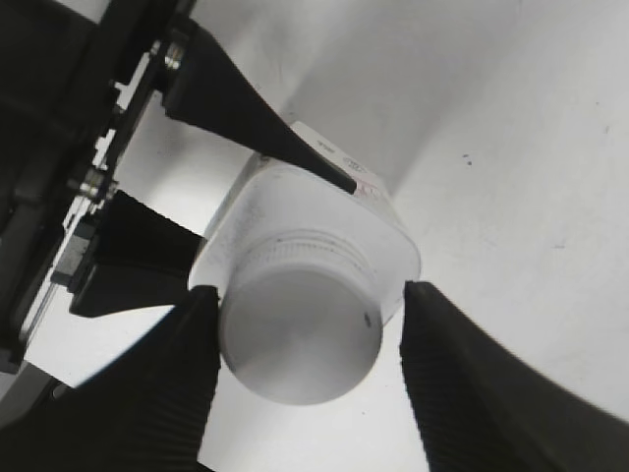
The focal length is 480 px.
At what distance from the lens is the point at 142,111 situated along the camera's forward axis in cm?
13.9

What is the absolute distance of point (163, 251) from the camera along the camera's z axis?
15.9cm

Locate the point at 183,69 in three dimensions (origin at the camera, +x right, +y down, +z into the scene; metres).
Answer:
(-0.035, -0.039, 0.126)

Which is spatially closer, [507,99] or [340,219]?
[340,219]

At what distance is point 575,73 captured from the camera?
210mm

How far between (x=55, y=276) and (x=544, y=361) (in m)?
0.228

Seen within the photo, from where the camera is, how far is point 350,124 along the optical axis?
0.221 meters

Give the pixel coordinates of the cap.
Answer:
(300, 344)

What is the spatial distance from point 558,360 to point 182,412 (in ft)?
0.724

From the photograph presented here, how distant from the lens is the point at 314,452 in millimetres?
272

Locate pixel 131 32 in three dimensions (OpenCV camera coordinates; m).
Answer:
(-0.046, -0.046, 0.122)

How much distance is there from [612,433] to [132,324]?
0.235 metres

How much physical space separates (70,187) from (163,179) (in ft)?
0.375

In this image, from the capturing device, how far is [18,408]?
59.4 cm

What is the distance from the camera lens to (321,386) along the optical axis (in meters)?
0.116

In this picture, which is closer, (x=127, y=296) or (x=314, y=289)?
(x=314, y=289)

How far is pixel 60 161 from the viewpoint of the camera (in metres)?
0.111

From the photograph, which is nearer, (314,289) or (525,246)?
(314,289)
